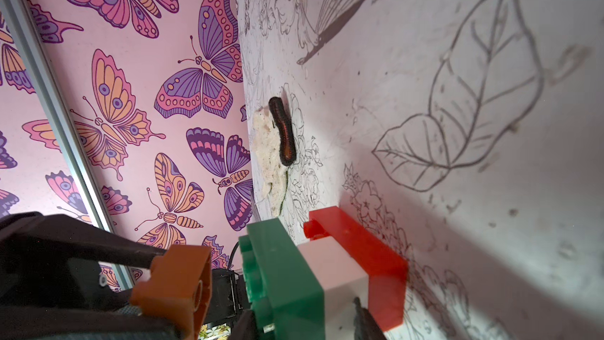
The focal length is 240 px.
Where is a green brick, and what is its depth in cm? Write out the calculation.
Position in the image: (282, 284)
Edges: (250, 302), (321, 287)
Span in the image = √((321 - 250)² + (302 - 287)²) = 73 px
Real span ≈ 2.6 cm
Depth = focal length × real span / span in the image = 240 × 2.6 / 73 = 8.5 cm
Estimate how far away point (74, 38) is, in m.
0.474
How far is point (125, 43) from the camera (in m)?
0.501
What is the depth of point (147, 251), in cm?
12.4
